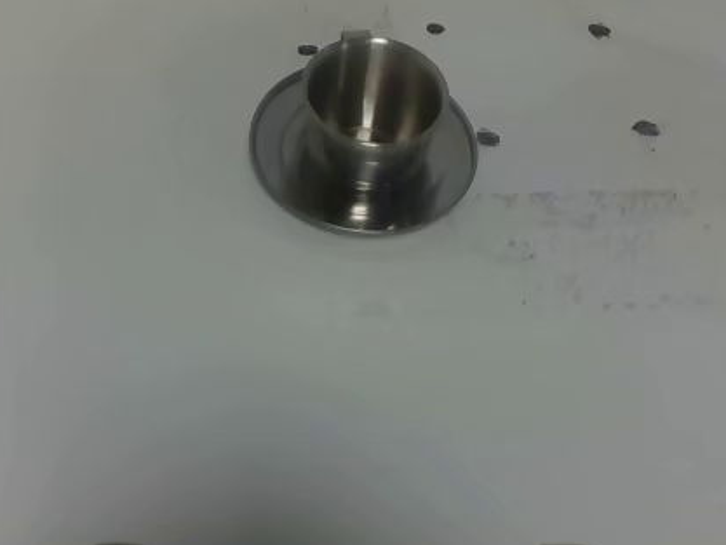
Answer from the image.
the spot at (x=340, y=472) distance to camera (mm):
333
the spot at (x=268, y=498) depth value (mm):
324
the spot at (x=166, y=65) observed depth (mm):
442
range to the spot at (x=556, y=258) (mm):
400
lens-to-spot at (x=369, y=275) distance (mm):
384
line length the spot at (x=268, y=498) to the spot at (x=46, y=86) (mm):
203
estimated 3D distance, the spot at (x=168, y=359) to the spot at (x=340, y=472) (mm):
70
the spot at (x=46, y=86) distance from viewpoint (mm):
426
